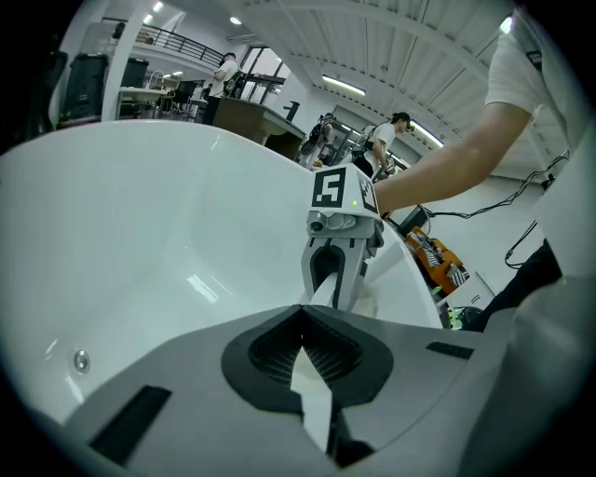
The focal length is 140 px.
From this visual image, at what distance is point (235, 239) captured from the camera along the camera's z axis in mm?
428

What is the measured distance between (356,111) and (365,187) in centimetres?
574.0

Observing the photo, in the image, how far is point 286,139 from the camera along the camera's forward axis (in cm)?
131.3

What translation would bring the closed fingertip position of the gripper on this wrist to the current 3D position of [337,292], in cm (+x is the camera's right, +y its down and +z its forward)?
(4.0, 1.5, 5.9)

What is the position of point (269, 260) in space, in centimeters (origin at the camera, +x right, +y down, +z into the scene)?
(-9.0, 6.8, 41.5)

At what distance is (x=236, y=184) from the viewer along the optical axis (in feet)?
1.306

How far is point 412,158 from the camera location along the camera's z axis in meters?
3.788

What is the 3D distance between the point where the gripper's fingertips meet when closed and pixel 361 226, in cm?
11.5

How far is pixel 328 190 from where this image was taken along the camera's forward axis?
0.588 ft

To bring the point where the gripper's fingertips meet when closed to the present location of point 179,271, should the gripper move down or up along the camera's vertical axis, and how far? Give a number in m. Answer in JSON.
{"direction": "down", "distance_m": 0.068}

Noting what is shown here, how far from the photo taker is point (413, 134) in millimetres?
3260

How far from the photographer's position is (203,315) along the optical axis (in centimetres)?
36.6

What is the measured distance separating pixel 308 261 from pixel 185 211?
486 millimetres

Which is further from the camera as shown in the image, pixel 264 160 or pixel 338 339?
pixel 264 160

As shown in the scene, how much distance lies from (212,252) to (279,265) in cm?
25.5

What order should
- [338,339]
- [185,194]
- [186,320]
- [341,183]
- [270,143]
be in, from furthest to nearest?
[270,143] → [185,194] → [186,320] → [341,183] → [338,339]

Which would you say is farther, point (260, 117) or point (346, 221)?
point (260, 117)

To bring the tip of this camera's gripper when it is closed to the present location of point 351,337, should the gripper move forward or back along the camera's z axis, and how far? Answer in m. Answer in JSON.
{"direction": "back", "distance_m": 0.051}

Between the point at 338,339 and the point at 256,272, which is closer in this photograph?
the point at 338,339

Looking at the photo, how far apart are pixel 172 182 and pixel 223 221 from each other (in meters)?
0.208

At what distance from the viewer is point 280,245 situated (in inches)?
15.74

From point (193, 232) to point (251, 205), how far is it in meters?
0.277

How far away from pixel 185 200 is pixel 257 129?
694 millimetres

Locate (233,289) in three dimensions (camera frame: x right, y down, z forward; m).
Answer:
(-0.231, 0.180, 0.449)

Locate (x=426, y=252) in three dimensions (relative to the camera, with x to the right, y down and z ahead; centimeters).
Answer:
(244.7, 29.2, 216.3)

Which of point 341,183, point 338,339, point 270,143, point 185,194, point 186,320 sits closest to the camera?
point 338,339

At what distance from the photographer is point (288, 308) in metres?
0.102
